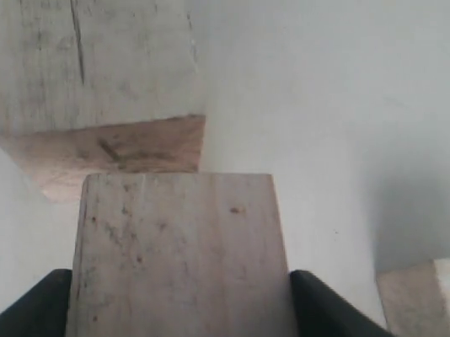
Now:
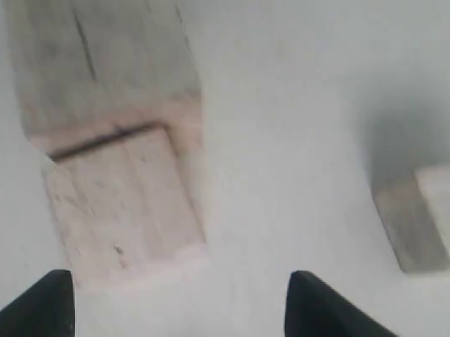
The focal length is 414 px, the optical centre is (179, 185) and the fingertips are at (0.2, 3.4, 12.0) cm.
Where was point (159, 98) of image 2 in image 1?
[157, 117]
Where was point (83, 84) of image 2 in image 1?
[70, 86]
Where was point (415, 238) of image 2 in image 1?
out of view
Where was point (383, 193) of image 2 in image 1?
[390, 278]
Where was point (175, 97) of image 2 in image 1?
[176, 120]
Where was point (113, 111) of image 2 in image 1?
[101, 125]
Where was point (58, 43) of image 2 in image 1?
[47, 31]
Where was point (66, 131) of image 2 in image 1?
[42, 138]
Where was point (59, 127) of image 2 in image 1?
[35, 132]
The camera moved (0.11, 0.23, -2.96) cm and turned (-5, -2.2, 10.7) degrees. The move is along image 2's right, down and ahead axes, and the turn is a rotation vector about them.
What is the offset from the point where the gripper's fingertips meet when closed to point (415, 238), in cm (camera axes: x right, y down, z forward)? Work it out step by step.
Match in image 1: out of view, so can't triangulate
Depth ≈ 19.1 cm
Right of the camera ≈ 10.7 cm
Down from the camera ≈ 2.4 cm
Offset = (right, down, depth) − fingertips = (10.7, 2.4, 19.1) − (0.2, 3.4, 12.0) = (10.5, -1.0, 7.1) cm
Between the fingers? no
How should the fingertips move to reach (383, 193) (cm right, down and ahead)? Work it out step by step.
Match in image 1: (390, 278)
Lens distortion: small
Without the rotation = (390, 278) rotated by (5, 2.2, -10.7) degrees = (418, 200)
Parallax in x = 418 − 383 = 35 px
Pixels from centre = 418 − 179 = 239 px
Depth = (focal length × move right − pixels from centre × move ahead) / parallax = (414 × 0.11 − 239 × (-2.96)) / 35 = (45.54 − (-707.44)) / 35 = 752.98 / 35 = 21.5 cm
Right of the camera = (x − centre x) × depth / focal length = (383 − 179) × 21.5 / 414 = 10.6 cm
Down from the camera = (y − centre y) × depth / focal length = (193 − 185) × 21.5 / 414 = 0.4 cm
Offset = (right, down, depth) − fingertips = (10.6, 0.4, 21.5) − (0.2, 3.4, 12.0) = (10.4, -3.0, 9.5) cm
Between the fingers? no
